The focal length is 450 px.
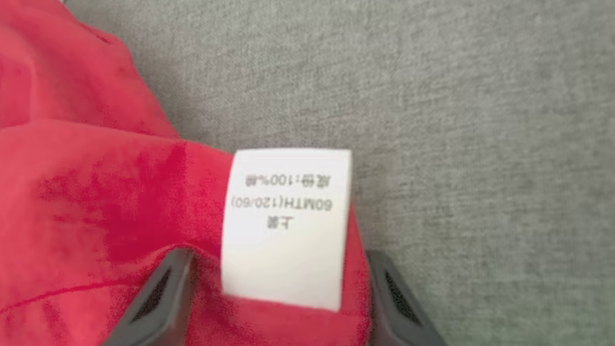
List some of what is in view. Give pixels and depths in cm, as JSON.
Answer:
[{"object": "white care label", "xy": [287, 226], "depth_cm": 9.2}]

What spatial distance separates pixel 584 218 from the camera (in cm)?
8.4

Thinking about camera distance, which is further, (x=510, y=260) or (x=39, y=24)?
(x=39, y=24)

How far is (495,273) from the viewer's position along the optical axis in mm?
89

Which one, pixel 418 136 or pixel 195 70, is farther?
pixel 195 70

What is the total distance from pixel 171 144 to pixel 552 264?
0.091 m

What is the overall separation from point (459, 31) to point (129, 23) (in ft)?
0.476

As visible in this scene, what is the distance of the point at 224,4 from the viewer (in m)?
0.159

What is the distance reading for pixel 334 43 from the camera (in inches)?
4.98

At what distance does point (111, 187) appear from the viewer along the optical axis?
0.343 ft

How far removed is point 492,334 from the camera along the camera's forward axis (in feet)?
0.284

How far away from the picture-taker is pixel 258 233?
94mm

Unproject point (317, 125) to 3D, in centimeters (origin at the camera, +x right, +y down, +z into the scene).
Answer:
(0.2, -1.3, 12.2)

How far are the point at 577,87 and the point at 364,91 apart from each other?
0.046 meters

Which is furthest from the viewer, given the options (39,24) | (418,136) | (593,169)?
(39,24)

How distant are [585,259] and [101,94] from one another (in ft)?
0.435

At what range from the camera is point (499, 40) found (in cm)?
10.1

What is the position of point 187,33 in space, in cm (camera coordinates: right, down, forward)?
(-4.4, -5.1, 16.8)
